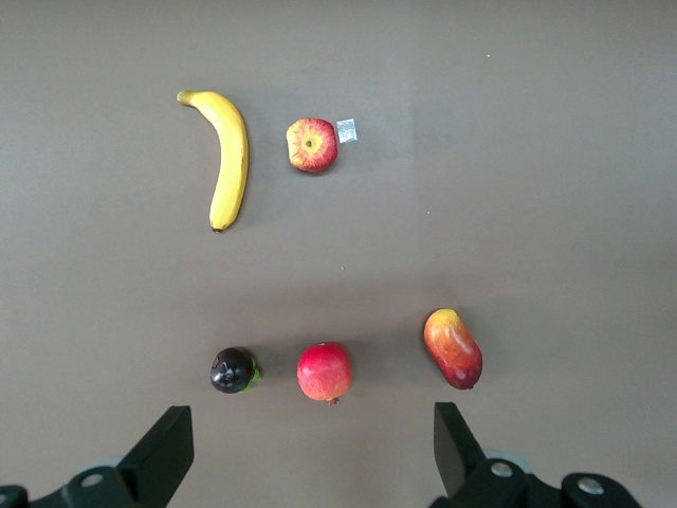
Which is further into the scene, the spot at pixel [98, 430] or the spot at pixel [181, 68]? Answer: spot at pixel [98, 430]
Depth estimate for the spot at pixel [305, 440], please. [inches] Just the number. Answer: 25.0
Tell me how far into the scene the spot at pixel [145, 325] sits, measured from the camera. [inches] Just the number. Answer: 23.8
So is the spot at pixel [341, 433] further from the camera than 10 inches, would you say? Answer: yes
